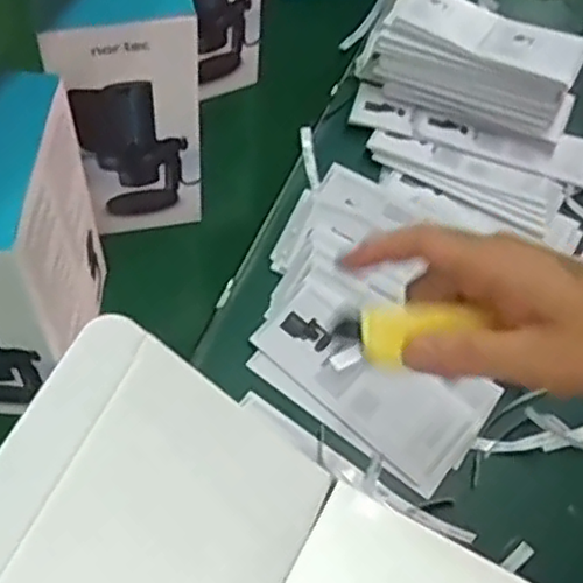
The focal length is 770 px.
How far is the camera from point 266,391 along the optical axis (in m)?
0.64

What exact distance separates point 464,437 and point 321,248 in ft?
0.66

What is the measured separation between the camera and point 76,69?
55.7cm

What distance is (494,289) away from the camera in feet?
1.18

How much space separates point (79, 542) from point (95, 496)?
0.02 meters

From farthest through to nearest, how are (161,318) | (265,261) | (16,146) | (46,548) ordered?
1. (161,318)
2. (265,261)
3. (16,146)
4. (46,548)

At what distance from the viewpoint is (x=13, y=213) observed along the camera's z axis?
44.4cm

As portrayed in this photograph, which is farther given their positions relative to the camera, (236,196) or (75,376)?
(236,196)

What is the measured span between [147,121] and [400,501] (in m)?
0.36

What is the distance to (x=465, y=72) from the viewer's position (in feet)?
2.59

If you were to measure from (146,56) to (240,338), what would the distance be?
0.25 meters

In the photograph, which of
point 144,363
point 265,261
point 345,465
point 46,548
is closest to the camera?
point 46,548

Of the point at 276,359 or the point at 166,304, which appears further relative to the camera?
the point at 166,304

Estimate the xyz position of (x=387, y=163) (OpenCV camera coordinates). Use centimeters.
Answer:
(9.5, -12.8, 77.8)

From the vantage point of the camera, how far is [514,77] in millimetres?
768

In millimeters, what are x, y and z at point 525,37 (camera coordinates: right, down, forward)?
(232, -253, 786)

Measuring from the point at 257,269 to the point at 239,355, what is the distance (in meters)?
0.09

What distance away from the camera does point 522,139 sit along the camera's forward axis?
805 mm

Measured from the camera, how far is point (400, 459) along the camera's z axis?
615 mm

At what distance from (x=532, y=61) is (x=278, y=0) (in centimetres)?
32.4

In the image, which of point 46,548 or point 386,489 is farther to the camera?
point 386,489

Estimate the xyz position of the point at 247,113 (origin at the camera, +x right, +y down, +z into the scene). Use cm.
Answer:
(-5.4, -21.5, 93.1)

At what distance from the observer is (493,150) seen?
0.80 m
